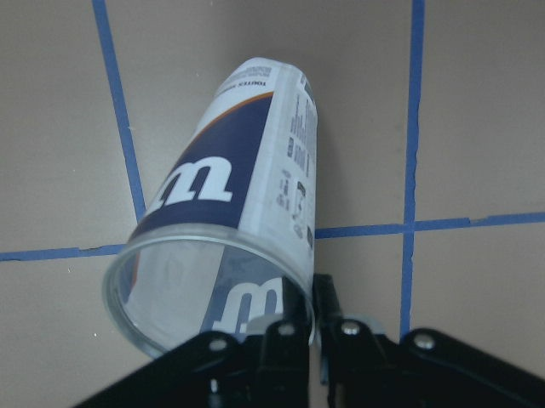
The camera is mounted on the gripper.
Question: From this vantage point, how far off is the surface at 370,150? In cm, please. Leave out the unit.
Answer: 33.8

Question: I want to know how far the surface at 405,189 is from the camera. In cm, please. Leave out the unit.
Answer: 34.9

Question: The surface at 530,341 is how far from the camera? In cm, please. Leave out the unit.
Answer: 40.2

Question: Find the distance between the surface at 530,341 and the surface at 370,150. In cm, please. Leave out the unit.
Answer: 26.5

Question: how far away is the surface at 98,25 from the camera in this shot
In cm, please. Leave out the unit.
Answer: 30.5

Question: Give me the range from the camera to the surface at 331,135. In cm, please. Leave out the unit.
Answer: 33.4

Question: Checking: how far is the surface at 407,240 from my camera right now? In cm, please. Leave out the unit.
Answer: 36.5

